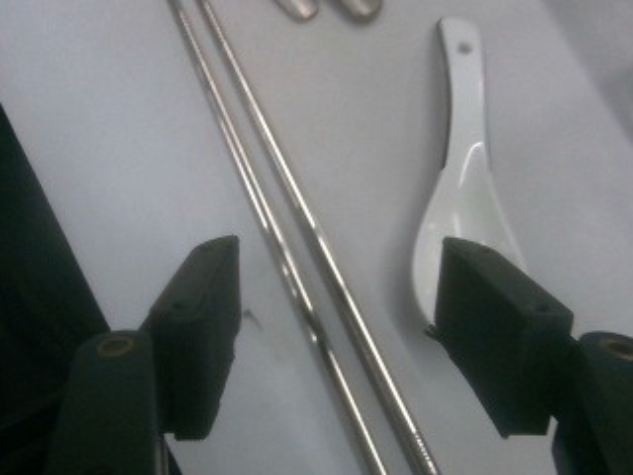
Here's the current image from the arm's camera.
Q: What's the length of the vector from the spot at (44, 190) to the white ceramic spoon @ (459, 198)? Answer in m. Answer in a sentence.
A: The Euclidean distance from the spot at (44, 190) to the white ceramic spoon @ (459, 198) measures 0.154 metres.
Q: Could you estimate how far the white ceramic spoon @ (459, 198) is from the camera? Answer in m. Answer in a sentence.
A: Seen from the camera, the white ceramic spoon @ (459, 198) lies at a depth of 0.161 metres.
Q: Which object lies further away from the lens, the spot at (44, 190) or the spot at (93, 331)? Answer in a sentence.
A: Between the spot at (44, 190) and the spot at (93, 331), the more distant from the lens is the spot at (93, 331).
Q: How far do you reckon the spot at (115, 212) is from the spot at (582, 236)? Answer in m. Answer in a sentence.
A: The distance separating the spot at (115, 212) and the spot at (582, 236) is roughly 0.183 metres.
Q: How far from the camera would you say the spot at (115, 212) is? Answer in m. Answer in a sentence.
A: Measured from the camera, the spot at (115, 212) is 0.157 metres away.
